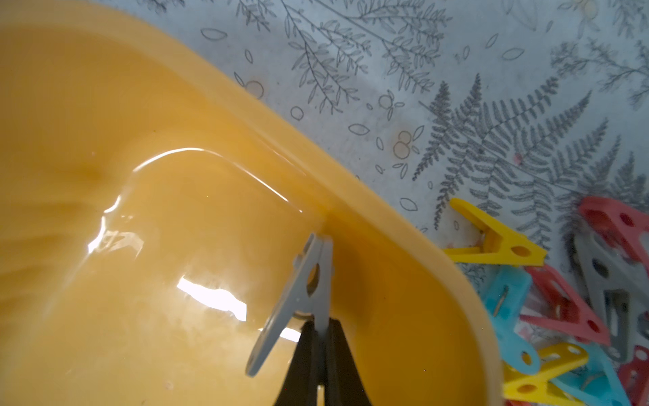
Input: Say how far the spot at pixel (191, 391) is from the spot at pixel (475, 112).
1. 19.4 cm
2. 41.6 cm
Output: 1
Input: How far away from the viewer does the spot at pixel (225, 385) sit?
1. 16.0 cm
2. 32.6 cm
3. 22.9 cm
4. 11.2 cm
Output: 4
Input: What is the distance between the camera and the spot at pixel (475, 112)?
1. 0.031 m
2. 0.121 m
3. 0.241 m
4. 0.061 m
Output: 2
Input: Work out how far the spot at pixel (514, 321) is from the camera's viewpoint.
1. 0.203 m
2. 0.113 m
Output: 2
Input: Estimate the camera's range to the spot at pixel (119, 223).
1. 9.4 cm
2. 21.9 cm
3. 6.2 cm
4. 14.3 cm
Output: 1
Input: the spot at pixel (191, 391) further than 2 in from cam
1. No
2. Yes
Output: 2
